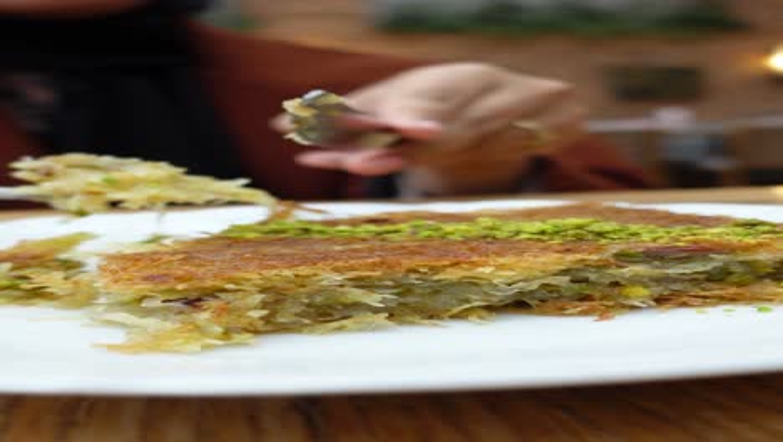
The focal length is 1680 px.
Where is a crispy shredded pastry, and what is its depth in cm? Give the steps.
Position in the image: (121, 185)
Edge pixels: (14, 174), (271, 198)
Span in pixels = √((271 − 14)² + (198 − 174)²) = 258 px
Actual span ≈ 5.0 cm
Depth = focal length × actual span ÷ span in pixels = 1680 × 5.0 ÷ 258 = 32.6 cm
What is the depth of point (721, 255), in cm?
28.3
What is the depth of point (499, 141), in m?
0.461
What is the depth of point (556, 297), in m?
0.274
